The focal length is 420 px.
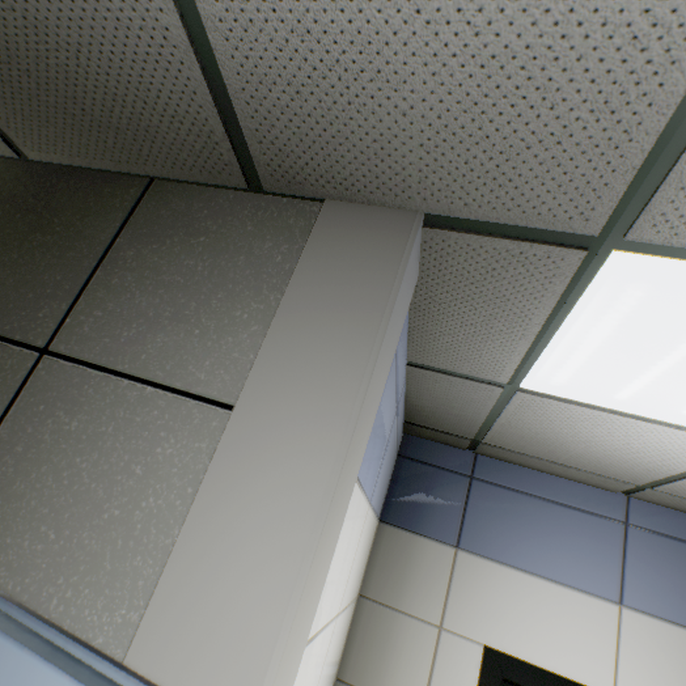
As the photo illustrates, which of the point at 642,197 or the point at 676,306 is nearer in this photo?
the point at 642,197

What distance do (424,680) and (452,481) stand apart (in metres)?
1.24

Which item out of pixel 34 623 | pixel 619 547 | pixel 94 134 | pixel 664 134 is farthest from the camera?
pixel 619 547

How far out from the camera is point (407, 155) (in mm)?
1070

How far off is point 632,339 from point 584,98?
0.89 meters

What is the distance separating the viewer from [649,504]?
2.86m

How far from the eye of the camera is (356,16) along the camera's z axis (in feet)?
2.74

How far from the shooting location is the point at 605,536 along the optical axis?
2.80 metres

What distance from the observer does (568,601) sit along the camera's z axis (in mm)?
2649

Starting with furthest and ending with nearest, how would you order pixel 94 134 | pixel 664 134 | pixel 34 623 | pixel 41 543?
pixel 94 134 → pixel 41 543 → pixel 664 134 → pixel 34 623

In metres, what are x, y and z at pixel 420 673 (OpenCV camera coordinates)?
(0.48, 2.08, 2.55)

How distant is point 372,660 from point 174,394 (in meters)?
2.52

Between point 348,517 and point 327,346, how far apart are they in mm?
712

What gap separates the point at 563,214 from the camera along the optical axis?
108 centimetres

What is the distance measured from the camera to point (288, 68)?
0.97m

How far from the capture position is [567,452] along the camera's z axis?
99.1 inches

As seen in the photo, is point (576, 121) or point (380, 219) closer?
point (576, 121)

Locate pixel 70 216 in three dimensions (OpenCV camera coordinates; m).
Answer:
(-0.96, -0.44, 1.45)

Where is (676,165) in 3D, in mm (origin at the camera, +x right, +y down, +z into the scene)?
(673, -356, 904)

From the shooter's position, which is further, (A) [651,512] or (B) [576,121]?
(A) [651,512]

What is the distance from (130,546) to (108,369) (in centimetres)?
48

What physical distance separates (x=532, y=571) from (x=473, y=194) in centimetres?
266

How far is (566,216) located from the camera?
109 centimetres
